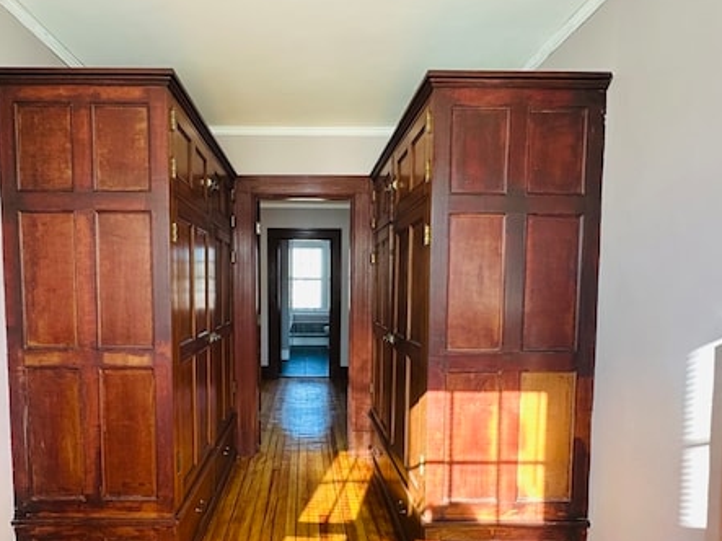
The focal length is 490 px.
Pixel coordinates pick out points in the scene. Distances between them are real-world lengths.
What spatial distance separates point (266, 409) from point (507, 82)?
429 centimetres

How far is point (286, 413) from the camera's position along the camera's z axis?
522 centimetres

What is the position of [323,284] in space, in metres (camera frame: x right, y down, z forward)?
(-0.86, 0.34, 10.57)

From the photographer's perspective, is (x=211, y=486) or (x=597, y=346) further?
(x=211, y=486)

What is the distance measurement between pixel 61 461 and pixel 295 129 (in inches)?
114

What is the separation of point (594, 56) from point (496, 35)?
516mm

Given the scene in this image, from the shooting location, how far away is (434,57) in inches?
113

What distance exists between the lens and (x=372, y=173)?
389 cm

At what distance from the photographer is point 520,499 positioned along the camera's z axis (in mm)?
2198

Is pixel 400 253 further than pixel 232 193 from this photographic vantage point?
No

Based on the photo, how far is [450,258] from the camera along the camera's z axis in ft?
7.16

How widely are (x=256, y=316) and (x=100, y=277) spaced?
2.04 m

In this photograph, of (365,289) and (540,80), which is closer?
(540,80)

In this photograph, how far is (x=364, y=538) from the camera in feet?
8.64

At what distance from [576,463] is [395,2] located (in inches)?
87.2

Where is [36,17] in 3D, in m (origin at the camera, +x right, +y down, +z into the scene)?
(-1.53, -1.19, 2.25)

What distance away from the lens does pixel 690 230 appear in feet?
5.79

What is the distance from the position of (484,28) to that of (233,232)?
7.30ft

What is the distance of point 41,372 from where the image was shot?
6.43 ft

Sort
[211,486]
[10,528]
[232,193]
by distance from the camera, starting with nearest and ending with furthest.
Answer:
[10,528] → [211,486] → [232,193]

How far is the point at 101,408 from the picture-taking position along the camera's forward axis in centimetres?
198

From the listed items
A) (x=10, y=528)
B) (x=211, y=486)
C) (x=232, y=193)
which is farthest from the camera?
(x=232, y=193)

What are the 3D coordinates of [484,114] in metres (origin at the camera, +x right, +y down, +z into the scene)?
(0.51, -0.65, 2.20)
